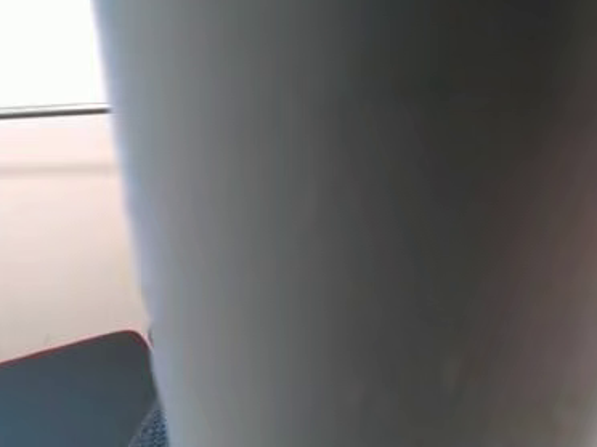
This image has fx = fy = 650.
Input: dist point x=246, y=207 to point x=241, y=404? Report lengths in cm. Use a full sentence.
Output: The direct distance between point x=246, y=207 and point x=241, y=404 works out to 2.4 centimeters.
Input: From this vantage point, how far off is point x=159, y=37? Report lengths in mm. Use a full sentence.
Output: From where the picture was taken, point x=159, y=37 is about 63 millimeters away.
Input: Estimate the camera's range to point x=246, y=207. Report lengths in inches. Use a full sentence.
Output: Point x=246, y=207 sits 2.6 inches from the camera.
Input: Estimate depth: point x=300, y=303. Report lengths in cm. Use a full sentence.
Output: In this image, the depth of point x=300, y=303 is roughly 6.7 centimeters.
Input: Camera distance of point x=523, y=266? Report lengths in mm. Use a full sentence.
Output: From the viewpoint of this photo, point x=523, y=266 is 64 millimeters away.
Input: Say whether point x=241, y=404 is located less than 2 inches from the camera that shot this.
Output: No
